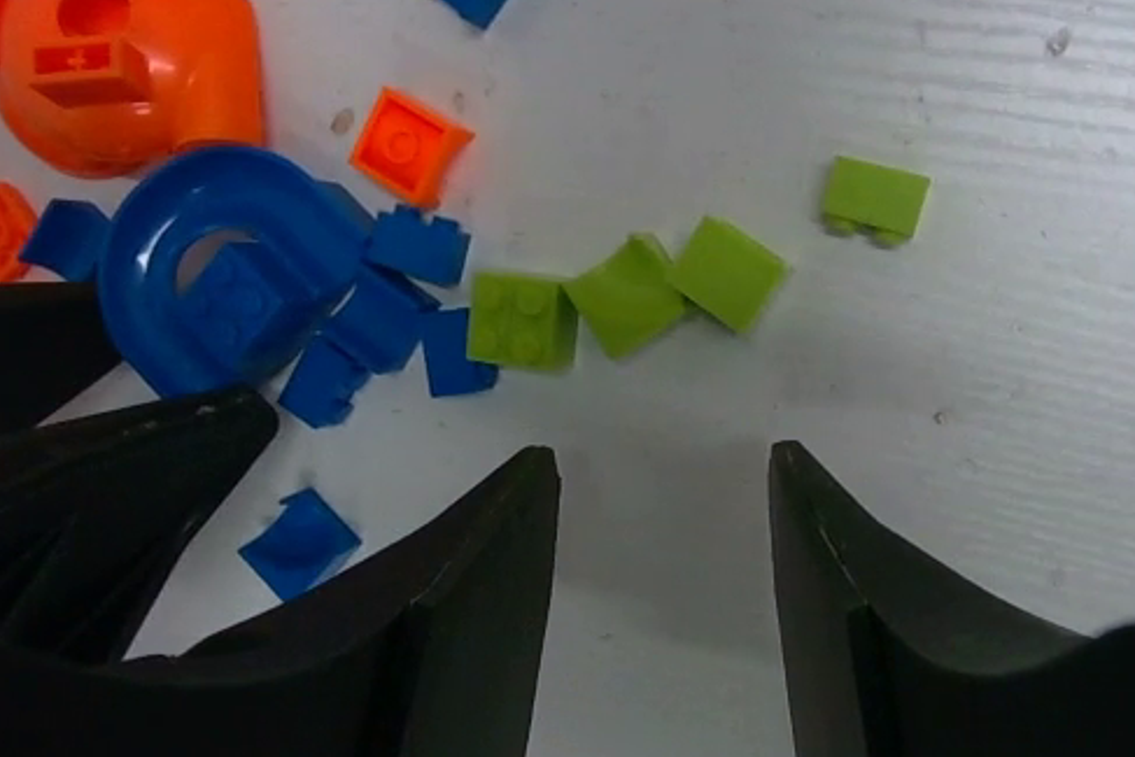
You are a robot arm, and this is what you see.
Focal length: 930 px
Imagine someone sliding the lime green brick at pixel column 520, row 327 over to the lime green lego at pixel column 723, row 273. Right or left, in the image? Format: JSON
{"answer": "right"}
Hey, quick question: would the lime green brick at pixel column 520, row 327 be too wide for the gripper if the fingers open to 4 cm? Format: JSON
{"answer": false}
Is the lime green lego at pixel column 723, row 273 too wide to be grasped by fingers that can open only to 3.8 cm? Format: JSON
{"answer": false}
